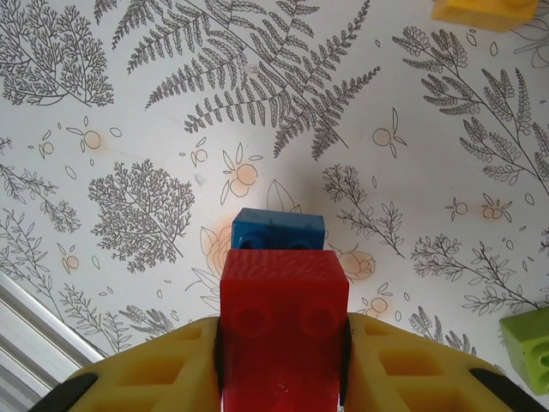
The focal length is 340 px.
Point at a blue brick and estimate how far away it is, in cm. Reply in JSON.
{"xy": [258, 229], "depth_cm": 11.7}
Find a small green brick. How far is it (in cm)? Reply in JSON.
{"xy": [525, 330], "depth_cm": 16.0}
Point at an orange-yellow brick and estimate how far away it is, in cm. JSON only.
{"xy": [491, 15], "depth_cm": 12.6}
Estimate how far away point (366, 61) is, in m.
0.149
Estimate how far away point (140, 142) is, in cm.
16.8
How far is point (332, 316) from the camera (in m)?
0.083
